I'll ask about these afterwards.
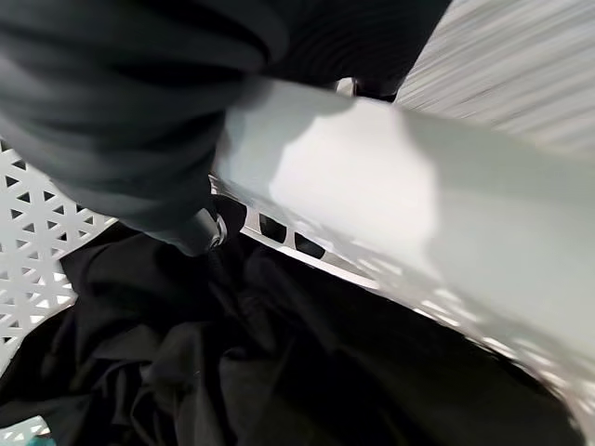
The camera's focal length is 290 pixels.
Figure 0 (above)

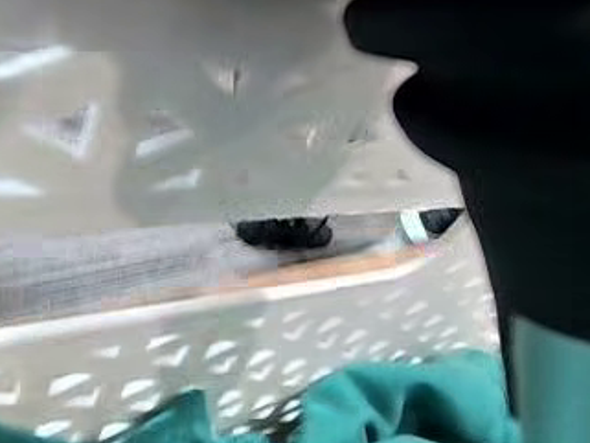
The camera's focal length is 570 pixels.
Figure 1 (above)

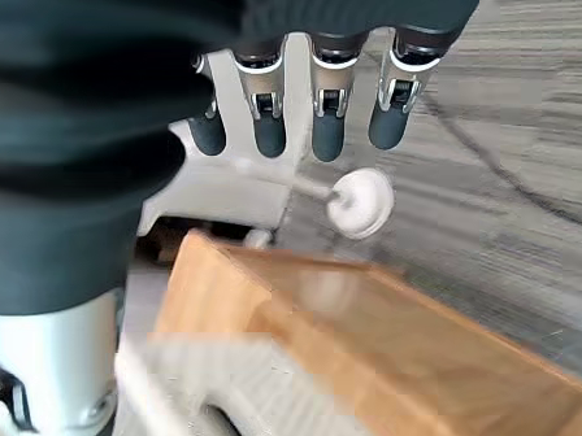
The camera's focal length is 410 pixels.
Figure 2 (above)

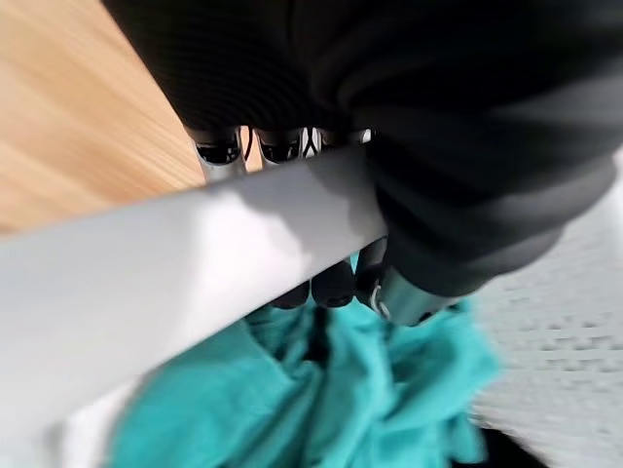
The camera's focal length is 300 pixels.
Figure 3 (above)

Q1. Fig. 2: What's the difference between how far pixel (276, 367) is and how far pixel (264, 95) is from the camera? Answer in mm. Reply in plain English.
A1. Roughly 104 mm.

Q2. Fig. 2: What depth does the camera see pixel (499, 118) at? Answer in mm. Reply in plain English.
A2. Close to 703 mm.

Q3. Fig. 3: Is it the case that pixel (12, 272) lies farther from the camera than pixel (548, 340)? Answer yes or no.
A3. No.

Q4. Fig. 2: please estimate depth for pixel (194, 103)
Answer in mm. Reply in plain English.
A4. Roughly 63 mm from the viewpoint.

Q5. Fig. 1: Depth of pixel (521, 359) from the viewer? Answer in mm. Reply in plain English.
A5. That's 77 mm.

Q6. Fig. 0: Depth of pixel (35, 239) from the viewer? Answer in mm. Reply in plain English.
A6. 188 mm from the camera.

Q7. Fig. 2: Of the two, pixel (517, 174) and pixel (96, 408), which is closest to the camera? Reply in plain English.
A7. Closer: pixel (96, 408)

